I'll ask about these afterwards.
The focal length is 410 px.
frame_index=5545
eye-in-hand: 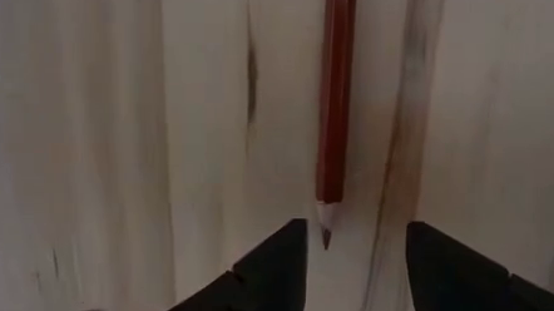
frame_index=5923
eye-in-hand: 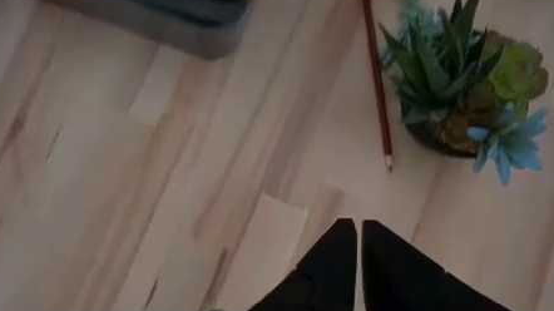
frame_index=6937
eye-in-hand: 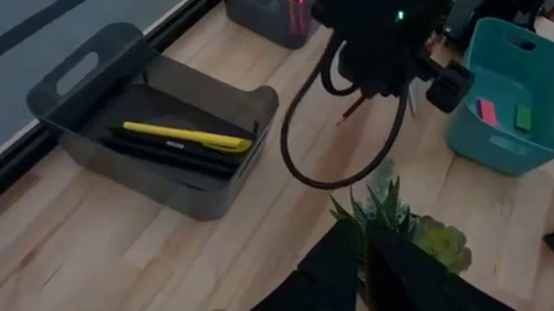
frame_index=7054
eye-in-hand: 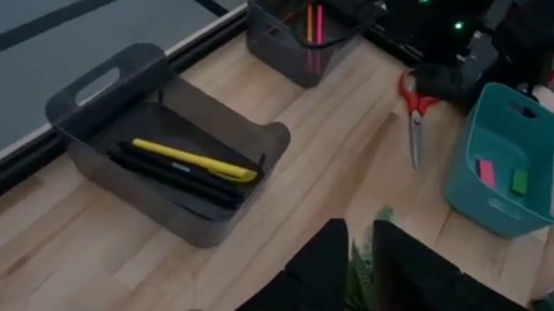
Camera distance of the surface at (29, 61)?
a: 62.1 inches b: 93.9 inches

a

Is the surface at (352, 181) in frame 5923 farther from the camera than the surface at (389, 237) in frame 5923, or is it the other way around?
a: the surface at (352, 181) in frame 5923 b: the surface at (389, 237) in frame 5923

a

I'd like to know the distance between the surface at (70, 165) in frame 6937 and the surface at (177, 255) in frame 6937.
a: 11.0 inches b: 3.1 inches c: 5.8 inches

c

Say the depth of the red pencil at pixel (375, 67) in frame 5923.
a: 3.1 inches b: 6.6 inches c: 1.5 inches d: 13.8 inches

d

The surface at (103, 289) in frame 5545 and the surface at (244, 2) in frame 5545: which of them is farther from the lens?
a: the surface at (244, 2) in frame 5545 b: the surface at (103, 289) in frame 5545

b

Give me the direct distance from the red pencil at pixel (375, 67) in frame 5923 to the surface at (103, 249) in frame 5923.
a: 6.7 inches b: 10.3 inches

b

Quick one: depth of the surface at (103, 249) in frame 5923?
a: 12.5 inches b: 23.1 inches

a

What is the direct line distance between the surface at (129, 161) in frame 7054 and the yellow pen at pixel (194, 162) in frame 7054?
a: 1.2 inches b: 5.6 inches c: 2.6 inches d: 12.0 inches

c

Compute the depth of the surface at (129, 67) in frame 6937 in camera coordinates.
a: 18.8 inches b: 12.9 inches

a

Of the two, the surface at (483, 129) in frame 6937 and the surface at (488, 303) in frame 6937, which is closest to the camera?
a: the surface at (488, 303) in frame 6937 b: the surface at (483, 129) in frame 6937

a

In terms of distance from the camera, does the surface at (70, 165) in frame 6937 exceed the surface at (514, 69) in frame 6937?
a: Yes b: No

b

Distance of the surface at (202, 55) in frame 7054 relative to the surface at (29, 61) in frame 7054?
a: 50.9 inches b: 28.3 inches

a

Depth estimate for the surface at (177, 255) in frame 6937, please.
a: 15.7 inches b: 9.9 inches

a

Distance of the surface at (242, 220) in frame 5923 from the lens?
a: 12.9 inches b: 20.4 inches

a

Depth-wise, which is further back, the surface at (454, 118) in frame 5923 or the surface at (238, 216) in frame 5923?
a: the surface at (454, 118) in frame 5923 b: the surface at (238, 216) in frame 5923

b

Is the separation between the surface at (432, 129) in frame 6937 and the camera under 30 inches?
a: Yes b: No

a

